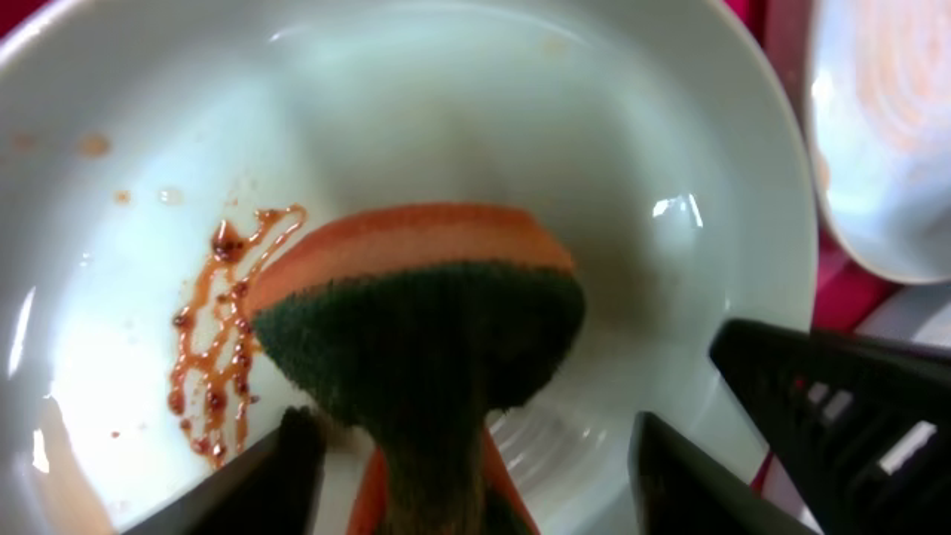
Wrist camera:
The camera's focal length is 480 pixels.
> How far is the plate near <592, 112> beyond where the jaws currently end, along the gripper axis? I need it in millimeters. No need to be exact.
41 millimeters
> Compute the lateral displacement of the plate near <592, 112> from the center of the fingertips. I need it in millimeters. No need to be exact.
26 millimeters right
